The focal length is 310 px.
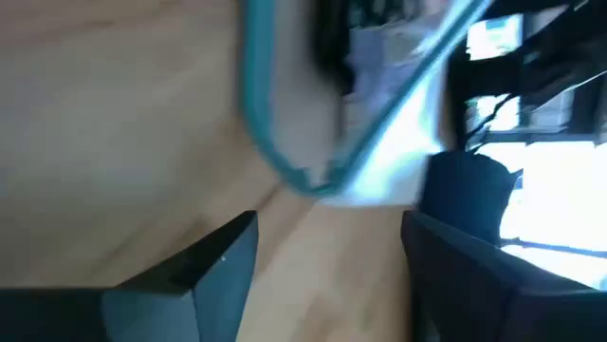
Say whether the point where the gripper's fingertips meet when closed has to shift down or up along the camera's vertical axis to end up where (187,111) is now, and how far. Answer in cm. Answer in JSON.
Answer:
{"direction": "up", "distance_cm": 3.8}

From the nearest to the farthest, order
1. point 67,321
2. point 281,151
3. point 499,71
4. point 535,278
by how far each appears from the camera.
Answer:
point 67,321
point 535,278
point 281,151
point 499,71

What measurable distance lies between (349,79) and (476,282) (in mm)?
125

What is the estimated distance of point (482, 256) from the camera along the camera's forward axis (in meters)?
0.071

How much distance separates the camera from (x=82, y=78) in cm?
7.4

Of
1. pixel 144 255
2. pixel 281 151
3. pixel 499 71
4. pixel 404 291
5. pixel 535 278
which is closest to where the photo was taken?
pixel 535 278

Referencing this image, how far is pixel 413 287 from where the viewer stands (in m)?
0.325

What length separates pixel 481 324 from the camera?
6.5cm

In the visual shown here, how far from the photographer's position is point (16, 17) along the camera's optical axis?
6.4cm

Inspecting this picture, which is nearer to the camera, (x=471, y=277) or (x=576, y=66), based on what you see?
(x=471, y=277)

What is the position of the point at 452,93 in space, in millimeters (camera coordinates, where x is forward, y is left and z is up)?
(429, -211, 111)

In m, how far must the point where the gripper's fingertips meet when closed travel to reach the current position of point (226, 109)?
0.056

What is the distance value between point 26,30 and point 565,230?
2.927 meters

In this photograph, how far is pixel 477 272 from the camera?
0.065 meters

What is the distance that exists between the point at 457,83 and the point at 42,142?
0.464 m

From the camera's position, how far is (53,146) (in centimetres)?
7.0

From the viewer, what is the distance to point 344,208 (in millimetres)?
187

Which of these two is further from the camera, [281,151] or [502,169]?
[502,169]

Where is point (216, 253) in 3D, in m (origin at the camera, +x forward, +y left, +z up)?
(0.071, 0.020, -0.019)

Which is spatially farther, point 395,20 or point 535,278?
point 395,20

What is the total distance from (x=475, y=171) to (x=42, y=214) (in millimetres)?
352

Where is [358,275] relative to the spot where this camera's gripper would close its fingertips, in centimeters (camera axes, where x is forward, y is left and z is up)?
(9.8, -2.7, -5.0)

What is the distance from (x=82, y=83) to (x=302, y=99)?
0.300 ft

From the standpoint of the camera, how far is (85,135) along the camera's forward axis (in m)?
0.075

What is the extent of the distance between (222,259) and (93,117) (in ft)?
0.158

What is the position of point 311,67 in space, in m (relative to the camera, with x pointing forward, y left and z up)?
(0.152, -0.004, 0.052)

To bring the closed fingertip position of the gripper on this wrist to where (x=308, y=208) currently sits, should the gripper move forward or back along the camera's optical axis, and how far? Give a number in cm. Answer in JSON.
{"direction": "forward", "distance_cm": 4.6}
